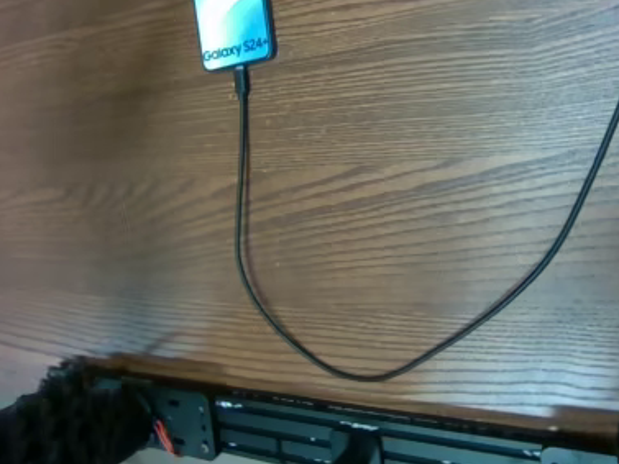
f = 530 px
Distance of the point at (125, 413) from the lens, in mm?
553 mm
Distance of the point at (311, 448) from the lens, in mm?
484 mm
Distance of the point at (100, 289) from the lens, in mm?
621 mm
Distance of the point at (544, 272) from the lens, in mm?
360 mm
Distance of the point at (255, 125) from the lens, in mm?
471 mm
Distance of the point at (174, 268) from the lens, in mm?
555 mm
